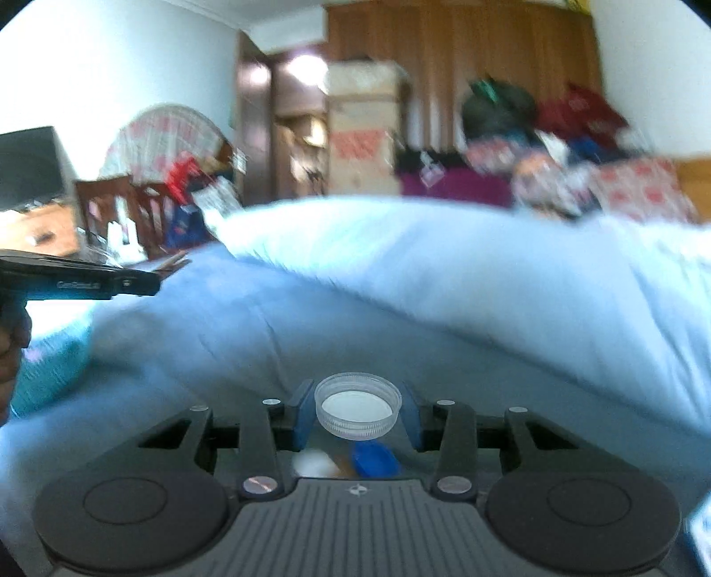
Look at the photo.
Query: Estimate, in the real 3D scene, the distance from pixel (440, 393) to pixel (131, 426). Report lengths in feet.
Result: Approximately 1.2ft.
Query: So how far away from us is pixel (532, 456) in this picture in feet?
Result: The depth is 0.2ft.
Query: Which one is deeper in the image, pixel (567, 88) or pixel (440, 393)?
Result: That's pixel (567, 88).
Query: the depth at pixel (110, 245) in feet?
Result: Approximately 4.5ft.
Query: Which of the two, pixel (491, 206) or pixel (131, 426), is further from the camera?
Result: I'd go with pixel (491, 206).
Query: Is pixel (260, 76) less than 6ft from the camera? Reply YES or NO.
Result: NO
